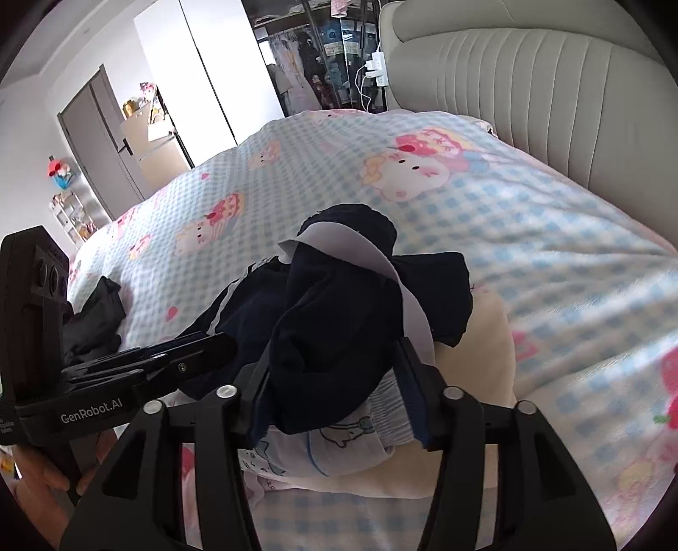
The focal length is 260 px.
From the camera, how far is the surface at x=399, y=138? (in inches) About 17.5 inches.
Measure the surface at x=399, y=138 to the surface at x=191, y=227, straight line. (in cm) About 53.0 centimeters.
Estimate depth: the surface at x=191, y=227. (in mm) About 587 millimeters.
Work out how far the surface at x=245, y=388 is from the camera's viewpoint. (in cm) About 8.0 centimeters.
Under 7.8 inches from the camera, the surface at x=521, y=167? No.
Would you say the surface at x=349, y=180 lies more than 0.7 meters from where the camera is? No.
